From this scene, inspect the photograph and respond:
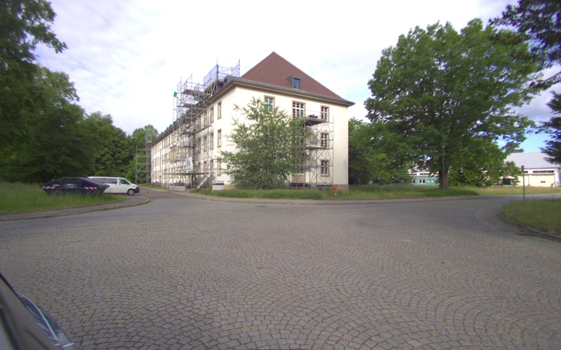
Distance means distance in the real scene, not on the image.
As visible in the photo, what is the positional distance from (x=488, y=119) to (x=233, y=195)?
26.7m

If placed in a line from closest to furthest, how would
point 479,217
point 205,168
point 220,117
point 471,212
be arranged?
point 479,217, point 471,212, point 220,117, point 205,168

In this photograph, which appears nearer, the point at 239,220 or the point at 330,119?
the point at 239,220

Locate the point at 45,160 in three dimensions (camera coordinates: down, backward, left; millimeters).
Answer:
(-2028, -44246, 35069)

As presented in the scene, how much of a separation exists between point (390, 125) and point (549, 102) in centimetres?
1219

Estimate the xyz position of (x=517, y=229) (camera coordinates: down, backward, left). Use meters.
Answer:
(1.82, -9.83, -8.13)

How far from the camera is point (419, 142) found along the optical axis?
104 ft

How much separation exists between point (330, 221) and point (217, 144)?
28.5 metres

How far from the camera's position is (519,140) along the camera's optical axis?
33348mm

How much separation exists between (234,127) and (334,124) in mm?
14211

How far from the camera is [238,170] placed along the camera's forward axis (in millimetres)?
27038

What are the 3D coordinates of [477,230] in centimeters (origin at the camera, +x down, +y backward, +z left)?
(172, -915, -634)

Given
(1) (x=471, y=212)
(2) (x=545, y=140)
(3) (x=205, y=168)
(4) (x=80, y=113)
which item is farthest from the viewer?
(4) (x=80, y=113)

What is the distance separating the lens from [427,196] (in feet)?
90.1

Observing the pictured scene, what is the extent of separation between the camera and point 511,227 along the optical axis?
33.0 ft

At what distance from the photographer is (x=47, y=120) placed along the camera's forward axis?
39727mm

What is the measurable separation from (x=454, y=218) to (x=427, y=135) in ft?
59.5

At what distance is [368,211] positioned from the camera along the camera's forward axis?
47.1 ft

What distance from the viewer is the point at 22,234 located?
26.1ft

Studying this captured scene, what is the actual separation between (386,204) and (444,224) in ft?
26.0

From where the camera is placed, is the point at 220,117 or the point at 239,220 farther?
the point at 220,117

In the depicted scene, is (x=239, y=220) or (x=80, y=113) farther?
(x=80, y=113)

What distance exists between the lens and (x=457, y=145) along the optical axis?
31.1 metres
